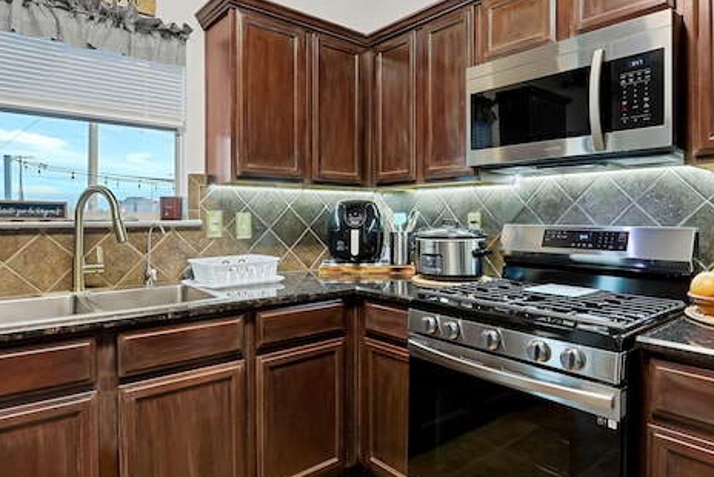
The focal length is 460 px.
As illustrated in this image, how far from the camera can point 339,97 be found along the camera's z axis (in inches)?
101

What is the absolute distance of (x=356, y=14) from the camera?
3.04 meters

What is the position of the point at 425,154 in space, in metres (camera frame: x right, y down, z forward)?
(0.36, -0.44, 2.35)

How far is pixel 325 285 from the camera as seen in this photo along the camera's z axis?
2.19 m

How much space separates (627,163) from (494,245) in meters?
0.79

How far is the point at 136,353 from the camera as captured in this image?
1638 millimetres

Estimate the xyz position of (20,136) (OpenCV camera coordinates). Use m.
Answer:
(-1.40, -0.44, 2.06)

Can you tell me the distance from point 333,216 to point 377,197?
49 centimetres

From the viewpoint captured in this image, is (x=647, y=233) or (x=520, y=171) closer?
(x=647, y=233)

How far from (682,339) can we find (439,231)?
3.84ft

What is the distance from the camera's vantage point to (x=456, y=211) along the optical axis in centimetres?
257

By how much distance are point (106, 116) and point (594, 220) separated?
227cm

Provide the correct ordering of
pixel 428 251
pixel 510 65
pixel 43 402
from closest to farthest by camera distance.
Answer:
pixel 43 402 < pixel 510 65 < pixel 428 251

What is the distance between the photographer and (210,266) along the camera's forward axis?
85.3 inches

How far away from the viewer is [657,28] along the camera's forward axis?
141cm

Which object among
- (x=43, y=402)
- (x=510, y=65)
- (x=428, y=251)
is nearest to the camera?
(x=43, y=402)

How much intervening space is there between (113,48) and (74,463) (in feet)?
5.51

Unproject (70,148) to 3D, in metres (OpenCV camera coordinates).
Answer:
(-1.28, -0.41, 2.19)

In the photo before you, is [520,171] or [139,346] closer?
[139,346]

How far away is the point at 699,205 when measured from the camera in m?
1.64

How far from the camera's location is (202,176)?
2.46 metres

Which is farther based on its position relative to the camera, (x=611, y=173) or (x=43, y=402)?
(x=611, y=173)

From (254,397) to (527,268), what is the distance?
131 cm
